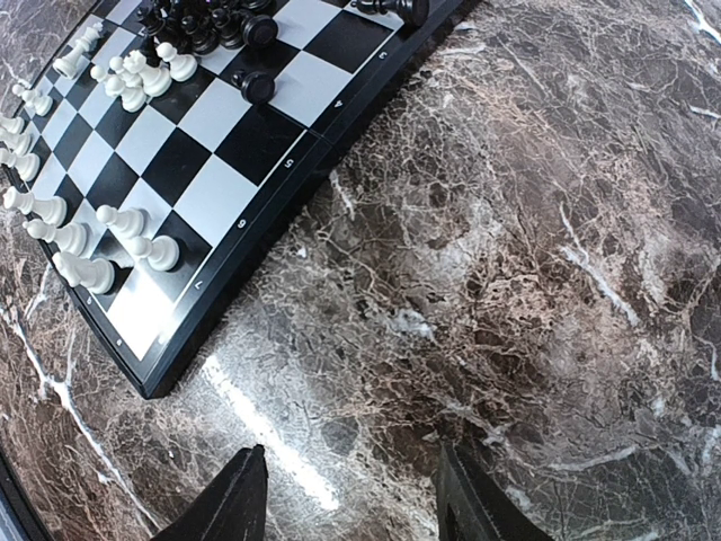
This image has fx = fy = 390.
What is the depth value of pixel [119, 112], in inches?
7.2 in.
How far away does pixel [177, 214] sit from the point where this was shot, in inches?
6.4 in.
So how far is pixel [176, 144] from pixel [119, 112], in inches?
2.3 in.
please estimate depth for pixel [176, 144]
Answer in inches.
6.7 in.
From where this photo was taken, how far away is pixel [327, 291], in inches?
6.3 in.
